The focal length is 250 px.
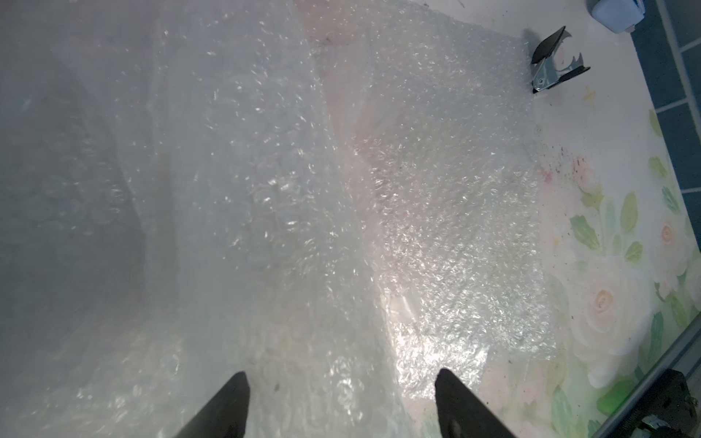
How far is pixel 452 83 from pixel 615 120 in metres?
0.243

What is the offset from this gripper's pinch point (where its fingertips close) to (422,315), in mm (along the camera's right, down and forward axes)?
(66, 16, 112)

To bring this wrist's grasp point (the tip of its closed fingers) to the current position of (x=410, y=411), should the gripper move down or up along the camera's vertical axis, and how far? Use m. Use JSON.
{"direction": "down", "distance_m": 0.088}

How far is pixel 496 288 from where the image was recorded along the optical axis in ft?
0.761

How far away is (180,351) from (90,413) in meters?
0.055

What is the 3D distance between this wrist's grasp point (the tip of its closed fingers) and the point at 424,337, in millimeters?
134

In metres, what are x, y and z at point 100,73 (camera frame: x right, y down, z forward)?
(-0.149, -0.090, 0.150)

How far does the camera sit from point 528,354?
0.792ft

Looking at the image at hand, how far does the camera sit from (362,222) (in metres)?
0.194

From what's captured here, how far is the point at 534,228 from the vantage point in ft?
0.823

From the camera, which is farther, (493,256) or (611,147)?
(611,147)

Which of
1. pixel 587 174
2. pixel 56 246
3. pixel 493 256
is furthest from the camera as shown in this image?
pixel 587 174

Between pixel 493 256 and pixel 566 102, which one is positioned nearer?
pixel 493 256

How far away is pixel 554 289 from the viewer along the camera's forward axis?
0.841 feet

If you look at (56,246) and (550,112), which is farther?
(550,112)

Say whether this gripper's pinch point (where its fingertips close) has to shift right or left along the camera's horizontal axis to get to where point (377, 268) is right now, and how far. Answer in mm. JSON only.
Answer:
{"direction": "right", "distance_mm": 26}

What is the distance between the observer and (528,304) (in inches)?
9.60

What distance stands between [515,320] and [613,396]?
174 millimetres

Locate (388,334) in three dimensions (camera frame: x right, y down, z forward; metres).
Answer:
(0.035, 0.077, 0.193)

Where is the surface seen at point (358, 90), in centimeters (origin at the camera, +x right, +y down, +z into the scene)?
(1.1, -10.6, 19.9)

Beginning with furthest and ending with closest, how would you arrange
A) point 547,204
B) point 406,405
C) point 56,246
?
point 547,204 > point 406,405 > point 56,246

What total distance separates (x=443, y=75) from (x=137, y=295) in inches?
11.29

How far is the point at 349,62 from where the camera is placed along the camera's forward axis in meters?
0.198

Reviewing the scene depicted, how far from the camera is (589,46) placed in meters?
0.292

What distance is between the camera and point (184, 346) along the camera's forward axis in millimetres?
155

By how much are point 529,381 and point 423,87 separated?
0.924 ft

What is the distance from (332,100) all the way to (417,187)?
0.096 meters
